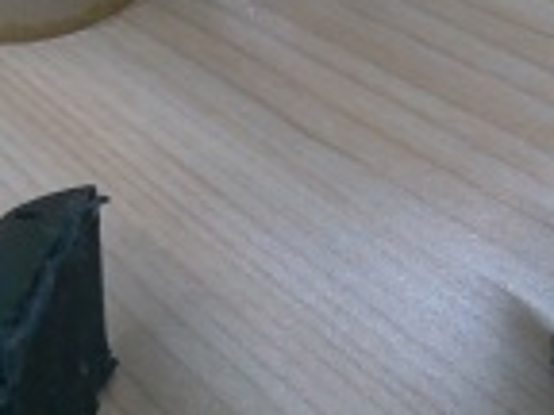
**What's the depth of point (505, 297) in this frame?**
It's about 112 millimetres away.

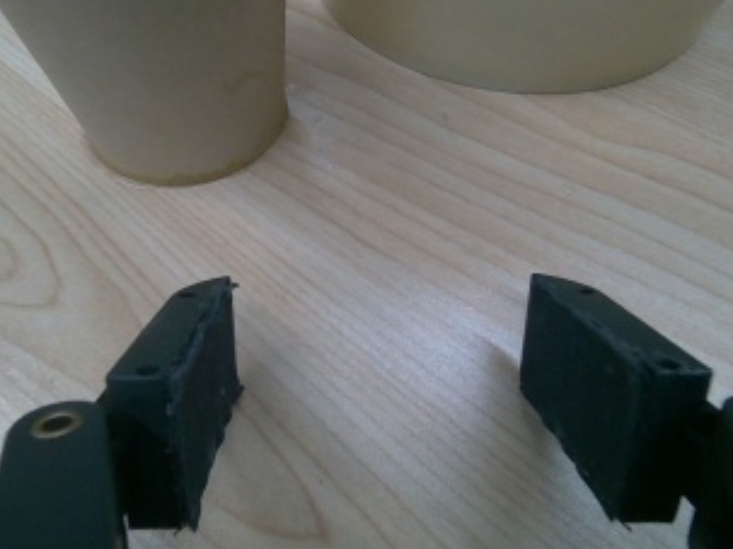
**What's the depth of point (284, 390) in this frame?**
It's about 106 millimetres away.

